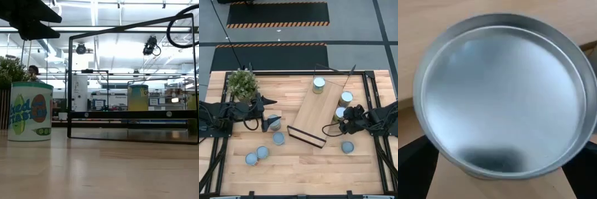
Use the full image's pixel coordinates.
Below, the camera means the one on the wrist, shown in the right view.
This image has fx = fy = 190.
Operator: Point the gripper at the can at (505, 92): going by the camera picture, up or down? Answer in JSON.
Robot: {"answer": "up"}
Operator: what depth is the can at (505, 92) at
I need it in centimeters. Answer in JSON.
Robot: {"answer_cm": 8.2}
